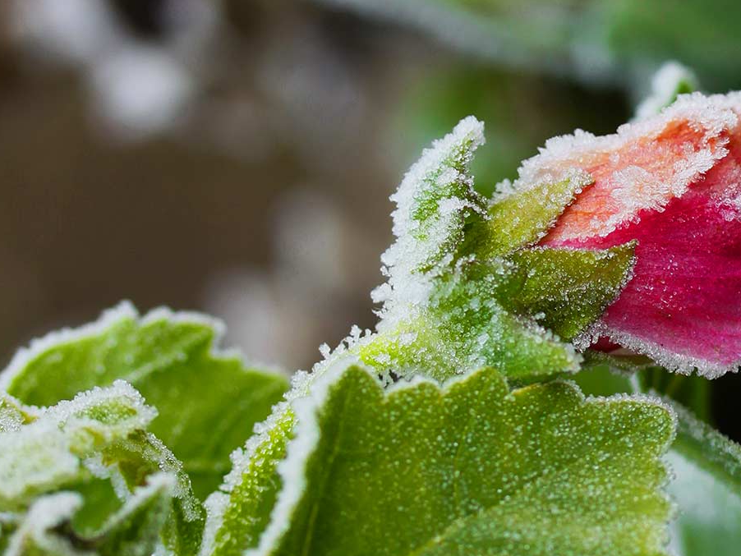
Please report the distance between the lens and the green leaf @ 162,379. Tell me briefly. Measured from the camera, the green leaf @ 162,379 is 5.4 inches away.
